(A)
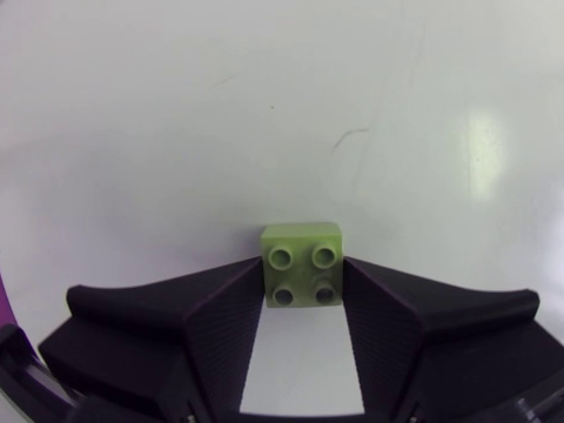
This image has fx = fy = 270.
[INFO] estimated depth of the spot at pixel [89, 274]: 13.6 cm
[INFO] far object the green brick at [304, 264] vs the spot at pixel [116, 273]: the spot at pixel [116, 273]
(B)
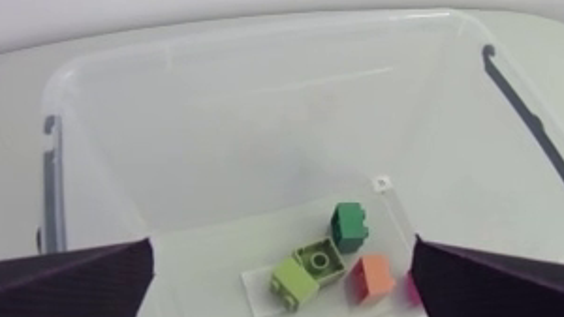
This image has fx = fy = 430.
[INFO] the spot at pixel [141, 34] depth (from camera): 49.1 cm
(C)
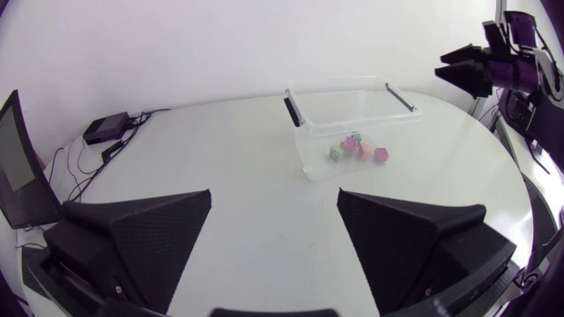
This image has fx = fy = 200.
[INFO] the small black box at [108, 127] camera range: 59.2 cm
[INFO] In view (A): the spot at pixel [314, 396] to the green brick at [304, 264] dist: 10.3 cm
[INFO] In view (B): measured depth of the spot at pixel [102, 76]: 21.4 cm
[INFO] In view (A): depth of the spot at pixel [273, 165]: 11.7 cm
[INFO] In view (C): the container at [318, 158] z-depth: 40.6 cm
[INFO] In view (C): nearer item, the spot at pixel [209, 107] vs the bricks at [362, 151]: the bricks at [362, 151]
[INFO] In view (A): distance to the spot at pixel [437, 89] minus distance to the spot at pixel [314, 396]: -3.2 cm
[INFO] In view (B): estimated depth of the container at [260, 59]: 24.4 cm
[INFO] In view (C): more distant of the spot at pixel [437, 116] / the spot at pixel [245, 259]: the spot at pixel [437, 116]
